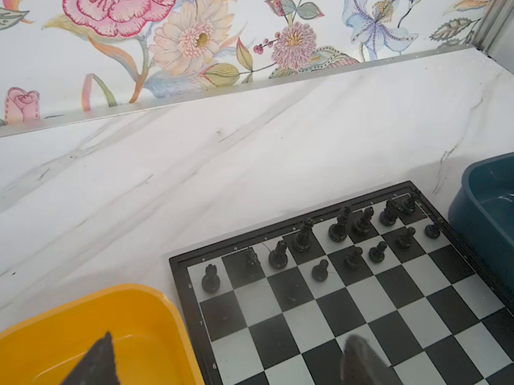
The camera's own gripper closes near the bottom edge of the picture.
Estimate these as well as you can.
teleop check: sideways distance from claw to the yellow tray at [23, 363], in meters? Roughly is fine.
Roughly 0.16 m left for the yellow tray at [23, 363].
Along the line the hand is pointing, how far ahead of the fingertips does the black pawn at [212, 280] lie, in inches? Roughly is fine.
Approx. 8 in.
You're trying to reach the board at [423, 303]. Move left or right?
Right, that's it.
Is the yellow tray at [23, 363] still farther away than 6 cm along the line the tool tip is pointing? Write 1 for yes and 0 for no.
1
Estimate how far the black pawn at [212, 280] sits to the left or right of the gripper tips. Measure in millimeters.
15 mm left, roughly.
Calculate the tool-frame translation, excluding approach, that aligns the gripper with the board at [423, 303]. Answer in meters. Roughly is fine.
To center the board at [423, 303] on the tool axis, the gripper moves 0.19 m right and 0.20 m down.
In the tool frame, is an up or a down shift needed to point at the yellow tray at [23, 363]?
In the tool frame, the vertical direction toward the yellow tray at [23, 363] is down.
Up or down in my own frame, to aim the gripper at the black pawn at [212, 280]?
For pointing at the black pawn at [212, 280], the required vertical shift in the end effector's frame is down.
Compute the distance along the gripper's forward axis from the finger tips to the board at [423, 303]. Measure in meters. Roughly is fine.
It's 0.19 m.
